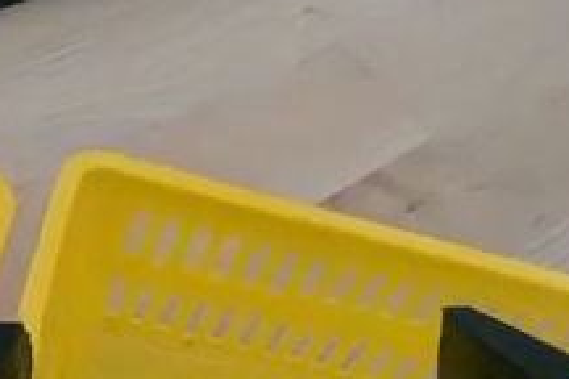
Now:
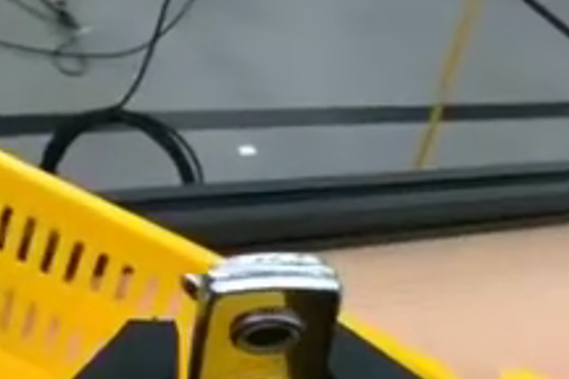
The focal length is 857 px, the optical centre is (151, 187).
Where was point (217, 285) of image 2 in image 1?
moved
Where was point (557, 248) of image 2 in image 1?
out of view
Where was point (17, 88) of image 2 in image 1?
out of view
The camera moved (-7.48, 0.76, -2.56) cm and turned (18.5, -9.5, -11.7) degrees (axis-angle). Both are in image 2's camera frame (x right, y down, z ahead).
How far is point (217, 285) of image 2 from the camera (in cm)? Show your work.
Match in image 1: it moved, so can't triangulate
Depth by eye: about 8.2 cm
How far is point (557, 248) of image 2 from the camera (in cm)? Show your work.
Match in image 1: out of view, so can't triangulate
Depth by eye: about 34.3 cm
